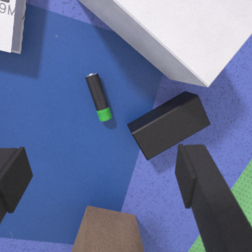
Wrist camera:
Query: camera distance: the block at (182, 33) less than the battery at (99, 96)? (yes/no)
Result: Yes
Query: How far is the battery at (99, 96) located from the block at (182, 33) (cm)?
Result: 10.8 cm
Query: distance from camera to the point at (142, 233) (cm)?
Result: 29.7 cm
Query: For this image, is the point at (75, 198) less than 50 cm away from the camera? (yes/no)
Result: Yes
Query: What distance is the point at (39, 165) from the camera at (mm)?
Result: 249 mm
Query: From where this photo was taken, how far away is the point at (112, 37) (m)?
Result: 0.221 m
